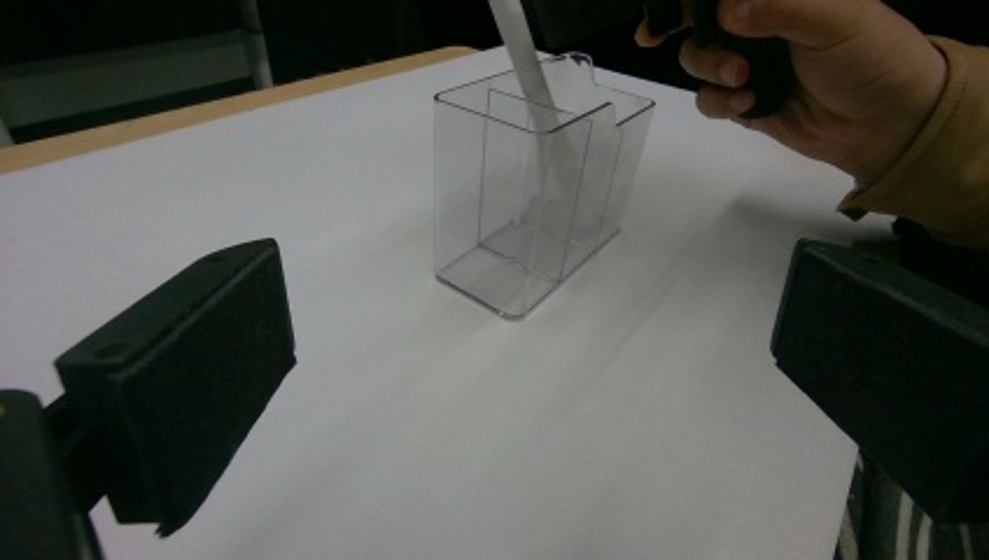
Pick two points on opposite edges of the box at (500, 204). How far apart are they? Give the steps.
Real size ≈ 16.1 cm
Endpoints: (451, 285), (589, 60)
Apparent size = √((589 - 451)² + (285 - 60)²) = 264 px
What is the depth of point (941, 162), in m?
0.27
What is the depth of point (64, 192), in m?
0.34
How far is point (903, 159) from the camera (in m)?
0.27
